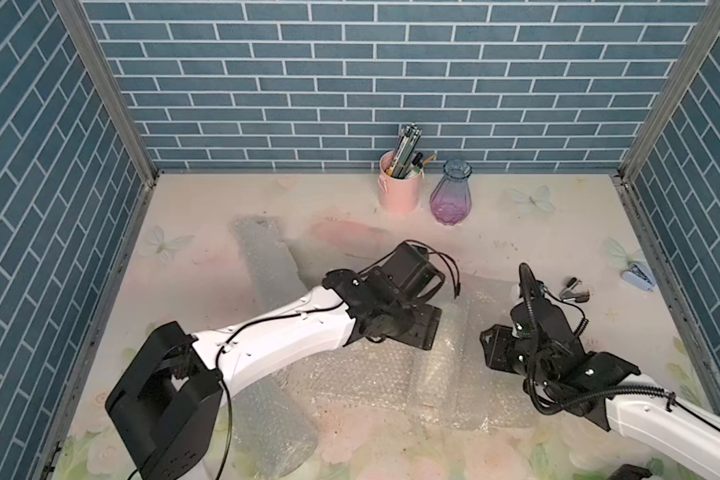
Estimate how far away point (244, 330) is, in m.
0.507
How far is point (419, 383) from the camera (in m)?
0.850
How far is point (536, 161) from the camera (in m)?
1.258
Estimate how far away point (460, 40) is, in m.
1.002
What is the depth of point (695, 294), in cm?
103.1
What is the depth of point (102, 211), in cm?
106.4
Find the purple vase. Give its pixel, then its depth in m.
(452, 196), 1.073 m
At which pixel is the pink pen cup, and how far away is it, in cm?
(398, 195), 112.3 cm
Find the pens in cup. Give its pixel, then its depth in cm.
(406, 161), 110.1 cm
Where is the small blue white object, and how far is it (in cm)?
(638, 275), 103.1 cm
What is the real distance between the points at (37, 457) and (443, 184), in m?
0.890
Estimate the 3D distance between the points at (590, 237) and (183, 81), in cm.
94.8
